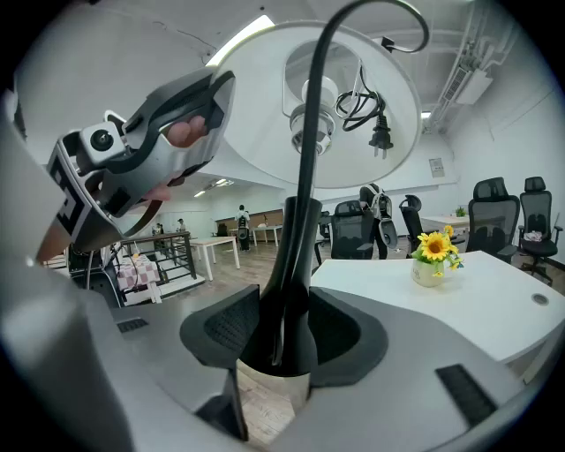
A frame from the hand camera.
Tell me if the surface at (x=203, y=252) is beyond 5.4 feet from the camera. Answer yes or no.
yes
Which is further off, the surface at (x=329, y=260) or the surface at (x=179, y=290)?
the surface at (x=179, y=290)
What depth does the camera see the surface at (x=327, y=285) at?
about 1.6 feet
Give me the depth of the surface at (x=188, y=252).
about 7.3 feet
